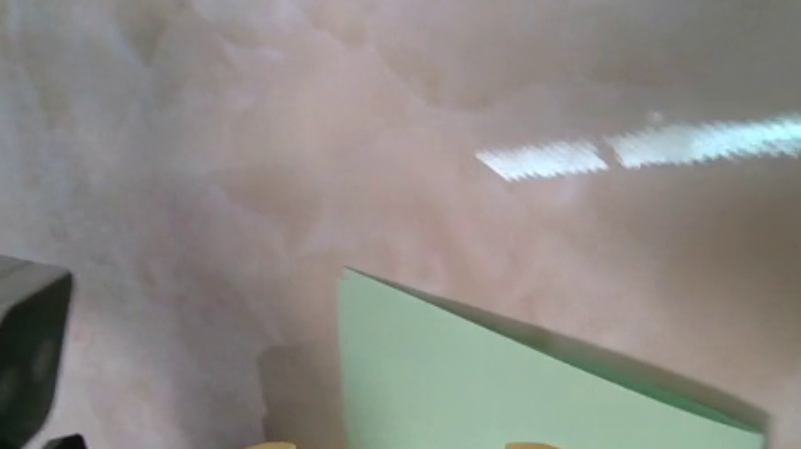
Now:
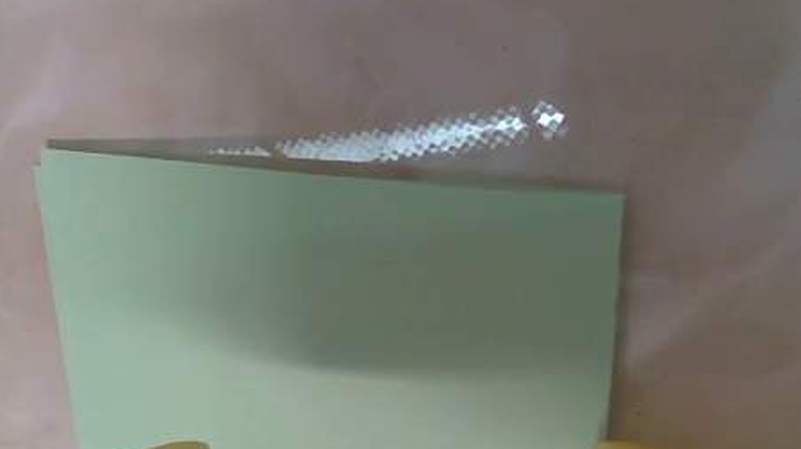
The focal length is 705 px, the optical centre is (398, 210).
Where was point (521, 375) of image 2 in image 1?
out of view
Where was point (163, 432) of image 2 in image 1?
out of view
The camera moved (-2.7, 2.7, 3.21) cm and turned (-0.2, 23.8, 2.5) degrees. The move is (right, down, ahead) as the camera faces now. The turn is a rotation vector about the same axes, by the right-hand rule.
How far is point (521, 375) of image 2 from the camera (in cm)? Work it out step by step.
Same point in image 1: out of view, so can't triangulate
Depth: about 9.8 cm
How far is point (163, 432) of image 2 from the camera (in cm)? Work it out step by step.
Same point in image 1: out of view, so can't triangulate
Depth: about 12.2 cm
